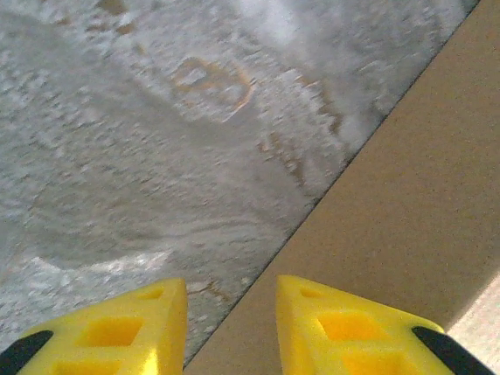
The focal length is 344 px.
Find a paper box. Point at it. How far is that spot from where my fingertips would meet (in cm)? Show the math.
Where the fingertips would meet: pixel (229, 294), depth ≈ 9.3 cm
Paper box: pixel (417, 218), depth ≈ 9.5 cm
Forward = object depth − fingertip depth = 9.5 − 9.3 = 0.2 cm
Right of the fingertips ≈ 5.3 cm
Down from the fingertips ≈ -2.0 cm
Straight-line distance = √(forward² + right² + down²) = √(0.2² + 5.3² + (-2.0)²) = 5.7 cm
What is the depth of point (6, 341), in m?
0.095
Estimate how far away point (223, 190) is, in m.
0.103
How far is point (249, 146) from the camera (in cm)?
10.0
